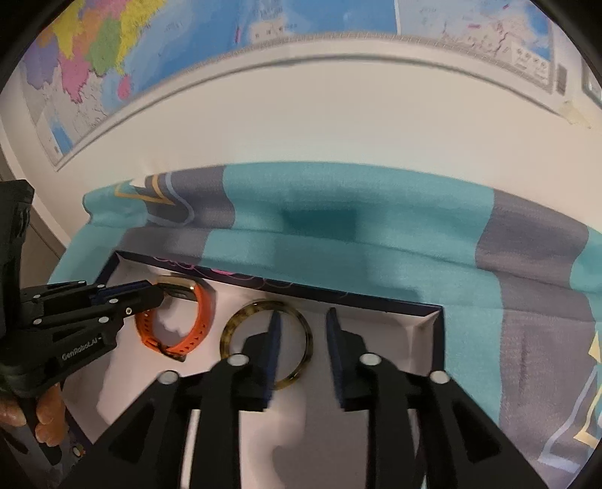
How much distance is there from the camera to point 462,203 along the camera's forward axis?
156mm

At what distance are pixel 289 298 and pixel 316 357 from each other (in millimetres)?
42

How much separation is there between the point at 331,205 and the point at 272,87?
0.115 meters

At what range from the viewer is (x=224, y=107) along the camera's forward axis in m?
0.167

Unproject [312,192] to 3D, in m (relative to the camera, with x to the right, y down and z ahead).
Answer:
(0.009, -0.059, 0.197)

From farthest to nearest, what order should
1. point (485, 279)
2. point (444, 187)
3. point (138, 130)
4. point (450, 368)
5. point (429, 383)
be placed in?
point (138, 130) → point (444, 187) → point (485, 279) → point (450, 368) → point (429, 383)

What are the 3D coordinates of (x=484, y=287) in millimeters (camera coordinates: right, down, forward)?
(136, 20, 132)

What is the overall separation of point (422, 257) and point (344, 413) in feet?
0.421

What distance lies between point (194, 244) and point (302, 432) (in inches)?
7.31

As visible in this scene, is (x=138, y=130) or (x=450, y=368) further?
(x=138, y=130)

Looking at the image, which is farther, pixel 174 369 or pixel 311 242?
pixel 311 242

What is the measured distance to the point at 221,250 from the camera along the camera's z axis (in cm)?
19.9

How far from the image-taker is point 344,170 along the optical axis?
0.182m

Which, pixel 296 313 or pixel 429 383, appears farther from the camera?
pixel 296 313

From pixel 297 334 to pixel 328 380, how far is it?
0.036 metres

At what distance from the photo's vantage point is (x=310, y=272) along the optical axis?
0.567 ft

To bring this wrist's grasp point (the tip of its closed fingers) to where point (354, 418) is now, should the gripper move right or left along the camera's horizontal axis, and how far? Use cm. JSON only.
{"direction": "right", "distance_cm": 2.9}

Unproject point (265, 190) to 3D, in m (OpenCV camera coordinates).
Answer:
(-0.034, -0.065, 0.207)

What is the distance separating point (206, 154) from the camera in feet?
0.704

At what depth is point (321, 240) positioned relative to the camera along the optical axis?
19.4 centimetres

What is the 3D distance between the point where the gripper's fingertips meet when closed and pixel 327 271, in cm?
5.4

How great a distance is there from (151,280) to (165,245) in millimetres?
46

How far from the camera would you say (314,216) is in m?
0.211

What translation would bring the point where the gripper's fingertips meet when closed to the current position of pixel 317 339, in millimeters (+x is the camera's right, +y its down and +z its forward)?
(9, 14, 12)

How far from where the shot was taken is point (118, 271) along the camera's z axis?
196 mm

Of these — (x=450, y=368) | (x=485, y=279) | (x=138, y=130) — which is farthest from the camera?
(x=138, y=130)

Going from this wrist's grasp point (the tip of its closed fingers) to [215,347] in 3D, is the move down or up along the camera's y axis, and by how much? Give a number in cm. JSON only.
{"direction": "down", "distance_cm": 2.5}
